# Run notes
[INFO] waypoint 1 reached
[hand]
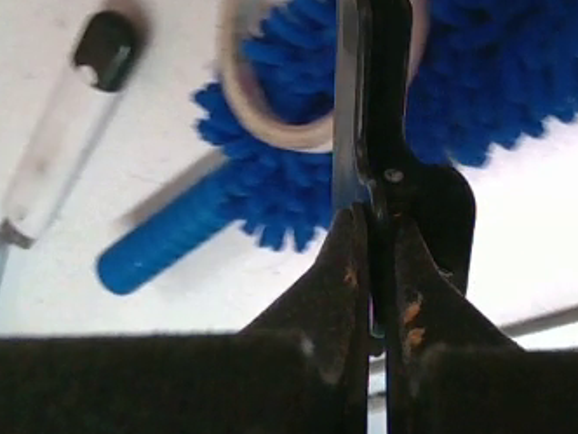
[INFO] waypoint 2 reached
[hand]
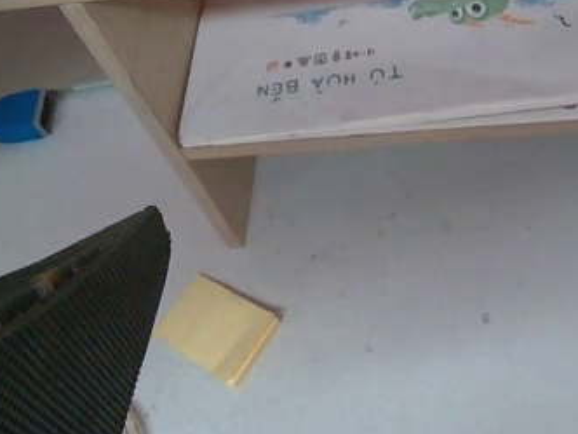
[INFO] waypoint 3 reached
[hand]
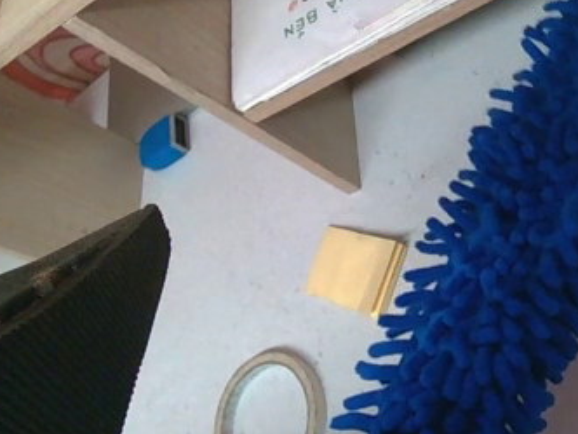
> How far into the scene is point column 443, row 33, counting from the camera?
50.2 centimetres
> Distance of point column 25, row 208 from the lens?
59.3 centimetres
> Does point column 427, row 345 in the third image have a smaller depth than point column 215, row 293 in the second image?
Yes
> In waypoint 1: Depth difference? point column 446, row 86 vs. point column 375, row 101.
8.1 centimetres
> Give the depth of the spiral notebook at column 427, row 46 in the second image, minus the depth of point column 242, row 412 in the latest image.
-12.9 centimetres
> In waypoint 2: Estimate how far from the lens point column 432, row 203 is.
49.0 centimetres
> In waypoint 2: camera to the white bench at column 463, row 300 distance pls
44.9 centimetres
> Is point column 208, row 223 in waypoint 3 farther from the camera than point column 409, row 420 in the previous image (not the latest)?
Yes
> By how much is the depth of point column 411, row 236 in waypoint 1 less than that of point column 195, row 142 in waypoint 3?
53.9 centimetres
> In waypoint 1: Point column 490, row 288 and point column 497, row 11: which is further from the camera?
Point column 490, row 288
